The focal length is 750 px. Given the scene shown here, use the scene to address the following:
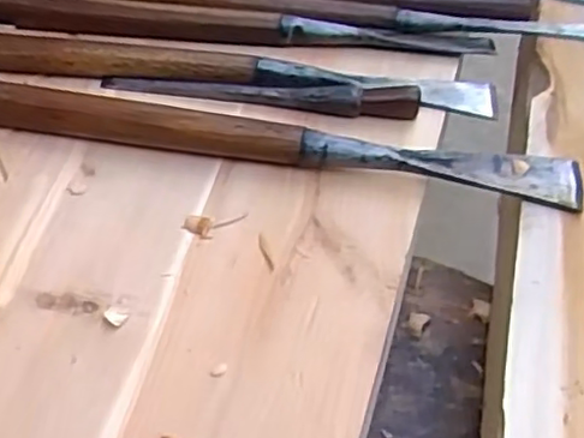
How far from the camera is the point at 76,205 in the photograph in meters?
0.298

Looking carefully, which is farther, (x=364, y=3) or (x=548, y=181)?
(x=364, y=3)

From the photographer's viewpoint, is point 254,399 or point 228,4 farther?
point 228,4

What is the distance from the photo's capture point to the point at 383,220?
29.0 cm

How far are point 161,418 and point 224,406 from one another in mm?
20

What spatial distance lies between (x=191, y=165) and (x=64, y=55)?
85mm

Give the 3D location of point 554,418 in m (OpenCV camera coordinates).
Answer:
(0.078, 0.060, 0.234)

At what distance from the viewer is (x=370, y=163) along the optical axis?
0.986 ft

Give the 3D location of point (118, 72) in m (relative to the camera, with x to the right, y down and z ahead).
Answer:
(-0.081, -0.068, 0.341)

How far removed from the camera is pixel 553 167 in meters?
0.295

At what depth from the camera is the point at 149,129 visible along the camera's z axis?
305 millimetres

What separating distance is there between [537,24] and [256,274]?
18.8cm

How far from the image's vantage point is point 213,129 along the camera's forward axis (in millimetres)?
304

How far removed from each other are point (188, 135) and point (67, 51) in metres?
0.079

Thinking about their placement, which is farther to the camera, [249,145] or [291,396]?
[249,145]

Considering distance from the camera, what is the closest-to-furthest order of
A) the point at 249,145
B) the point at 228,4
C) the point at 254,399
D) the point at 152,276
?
the point at 254,399
the point at 152,276
the point at 249,145
the point at 228,4

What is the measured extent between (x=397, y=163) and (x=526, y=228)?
54 millimetres

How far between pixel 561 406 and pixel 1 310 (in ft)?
0.623

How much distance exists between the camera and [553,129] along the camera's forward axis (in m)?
0.313

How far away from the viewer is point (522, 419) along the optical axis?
23.4 cm

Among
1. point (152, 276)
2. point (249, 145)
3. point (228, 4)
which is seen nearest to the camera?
point (152, 276)

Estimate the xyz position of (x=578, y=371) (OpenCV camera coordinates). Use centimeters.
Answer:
(9.0, 4.8, 24.4)

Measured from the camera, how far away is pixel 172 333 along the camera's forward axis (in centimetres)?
25.9
